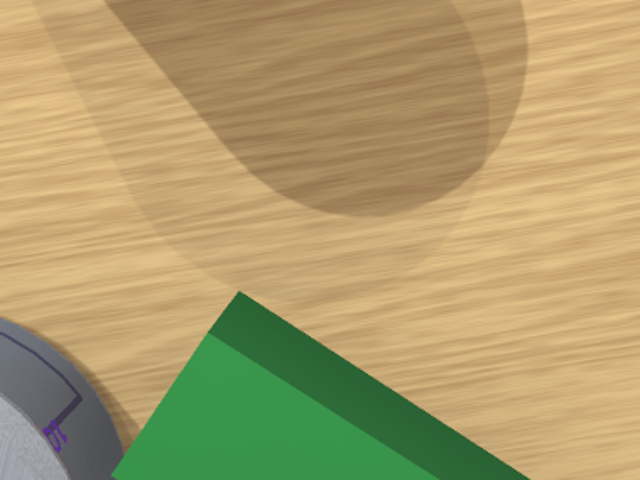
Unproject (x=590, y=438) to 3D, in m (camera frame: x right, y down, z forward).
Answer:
(0.065, 0.048, 0.217)

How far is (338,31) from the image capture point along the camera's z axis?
202mm

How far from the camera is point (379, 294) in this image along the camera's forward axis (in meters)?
0.215

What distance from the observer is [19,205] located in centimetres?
22.2

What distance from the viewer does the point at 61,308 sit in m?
0.226

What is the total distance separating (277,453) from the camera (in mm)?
197

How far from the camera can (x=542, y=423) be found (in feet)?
0.713

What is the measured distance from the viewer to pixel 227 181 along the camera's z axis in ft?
0.701

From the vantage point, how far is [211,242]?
218mm

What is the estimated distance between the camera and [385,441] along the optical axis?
194 mm
